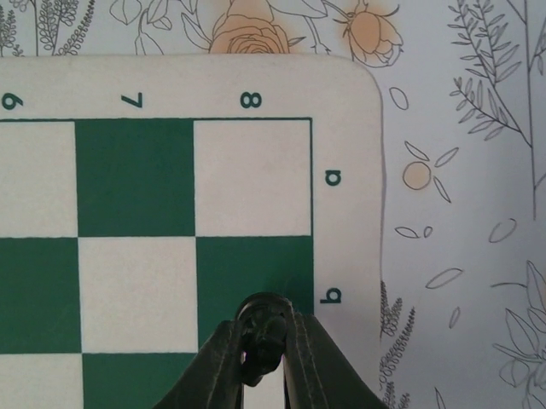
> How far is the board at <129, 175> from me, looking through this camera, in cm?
11.3 cm
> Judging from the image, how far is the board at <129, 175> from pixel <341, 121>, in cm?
6.9 cm
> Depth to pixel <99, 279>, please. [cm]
11.3 cm
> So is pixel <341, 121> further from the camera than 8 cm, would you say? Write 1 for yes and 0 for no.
1
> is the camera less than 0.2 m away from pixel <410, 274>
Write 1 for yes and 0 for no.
1
